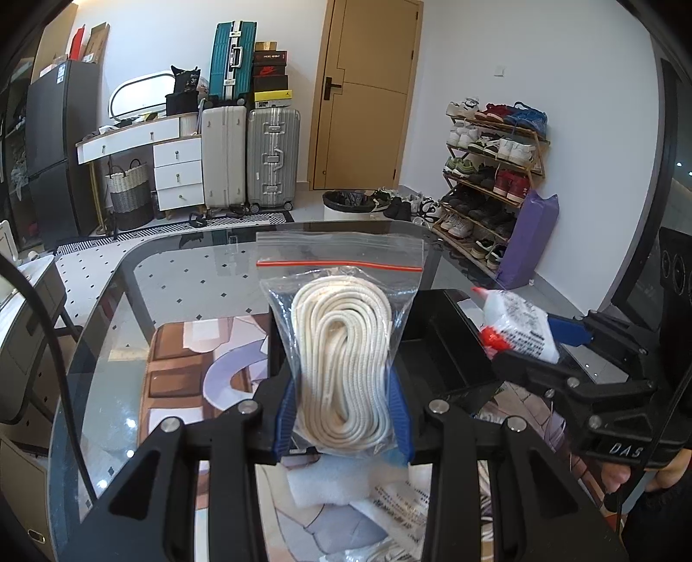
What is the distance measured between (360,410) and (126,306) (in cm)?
36.6

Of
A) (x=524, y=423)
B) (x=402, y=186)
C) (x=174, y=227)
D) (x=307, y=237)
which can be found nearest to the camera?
(x=524, y=423)

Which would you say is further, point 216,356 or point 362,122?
point 362,122

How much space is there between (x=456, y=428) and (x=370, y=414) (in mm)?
48

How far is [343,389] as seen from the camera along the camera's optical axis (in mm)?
106

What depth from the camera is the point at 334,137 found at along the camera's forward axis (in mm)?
2075

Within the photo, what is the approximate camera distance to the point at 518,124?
38.88 inches

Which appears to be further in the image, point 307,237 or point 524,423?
point 307,237

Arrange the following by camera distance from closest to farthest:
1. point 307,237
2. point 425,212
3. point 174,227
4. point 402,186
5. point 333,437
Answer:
point 333,437, point 307,237, point 174,227, point 425,212, point 402,186

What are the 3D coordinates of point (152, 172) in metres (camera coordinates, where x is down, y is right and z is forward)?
(-0.836, -1.396, 1.429)

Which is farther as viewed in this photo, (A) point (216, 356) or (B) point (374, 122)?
(B) point (374, 122)

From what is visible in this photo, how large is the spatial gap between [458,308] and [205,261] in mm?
386

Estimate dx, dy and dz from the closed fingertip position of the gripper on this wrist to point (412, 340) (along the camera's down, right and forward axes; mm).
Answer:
(24, 75, 150)

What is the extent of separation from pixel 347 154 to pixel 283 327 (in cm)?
244.1

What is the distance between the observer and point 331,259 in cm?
12.5

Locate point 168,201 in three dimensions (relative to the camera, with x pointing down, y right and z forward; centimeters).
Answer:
(-59.1, -121.0, 147.1)

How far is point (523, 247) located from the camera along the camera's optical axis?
1.174 m

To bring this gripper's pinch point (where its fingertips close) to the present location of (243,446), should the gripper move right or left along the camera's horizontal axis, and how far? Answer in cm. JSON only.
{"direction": "left", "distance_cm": 2.8}

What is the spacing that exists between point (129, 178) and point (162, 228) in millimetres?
460

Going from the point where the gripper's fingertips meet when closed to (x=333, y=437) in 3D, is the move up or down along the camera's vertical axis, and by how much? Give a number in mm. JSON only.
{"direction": "down", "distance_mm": 31}

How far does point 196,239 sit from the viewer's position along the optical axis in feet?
1.528

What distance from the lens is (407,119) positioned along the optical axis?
2.164 meters

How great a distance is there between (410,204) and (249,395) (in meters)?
1.935

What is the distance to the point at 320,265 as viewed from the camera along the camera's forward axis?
0.123 meters

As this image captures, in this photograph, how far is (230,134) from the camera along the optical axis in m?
1.373

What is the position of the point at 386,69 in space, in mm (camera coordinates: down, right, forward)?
(-1964, 373, 1780)

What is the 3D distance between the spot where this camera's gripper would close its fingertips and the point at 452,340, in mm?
145
